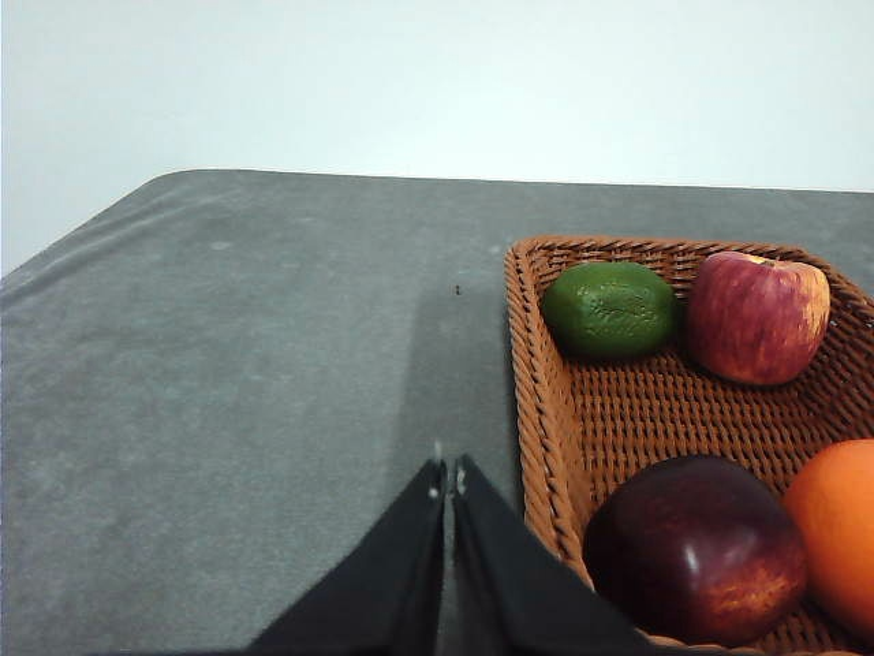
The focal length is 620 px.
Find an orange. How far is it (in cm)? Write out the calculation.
Location: (835, 532)
Edge pixels: (828, 447), (828, 610)
Size in the image = 610 - 447 = 163 px
Physical size ≈ 5.8 cm
Depth = focal length * physical size / size in the image = 620 * 5.8 / 163 = 22.1 cm
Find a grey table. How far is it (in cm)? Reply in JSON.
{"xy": [245, 381], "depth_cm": 36.7}
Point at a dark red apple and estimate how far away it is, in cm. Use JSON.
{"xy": [694, 545], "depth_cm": 19.0}
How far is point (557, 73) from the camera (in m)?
0.68
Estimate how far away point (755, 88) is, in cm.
67.9
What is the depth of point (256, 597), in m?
0.24
